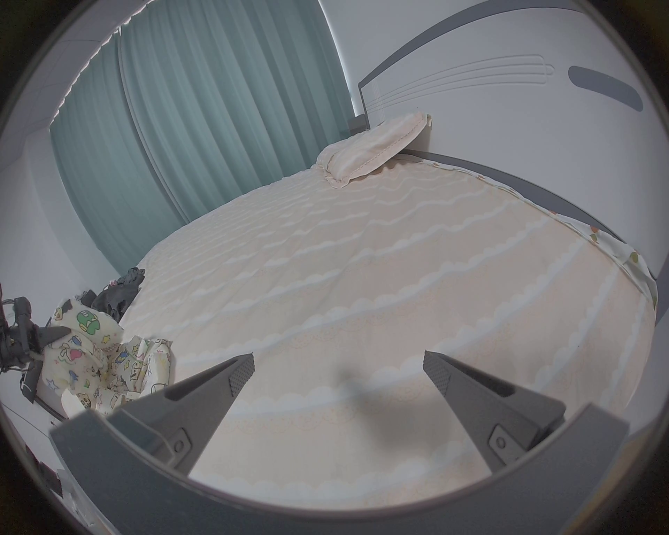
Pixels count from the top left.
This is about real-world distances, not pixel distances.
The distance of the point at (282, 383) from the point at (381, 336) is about 10.5 centimeters.
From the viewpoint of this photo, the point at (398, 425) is 10.3 centimeters away.
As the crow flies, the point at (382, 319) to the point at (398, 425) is 9.8 centimeters.
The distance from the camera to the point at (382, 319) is 17.6 centimeters.
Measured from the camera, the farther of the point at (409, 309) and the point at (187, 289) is the point at (187, 289).
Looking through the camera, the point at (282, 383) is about 15.2 centimeters away.
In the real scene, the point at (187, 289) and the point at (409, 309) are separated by 46.0 centimeters, point to point.
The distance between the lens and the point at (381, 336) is 16.2 centimeters.
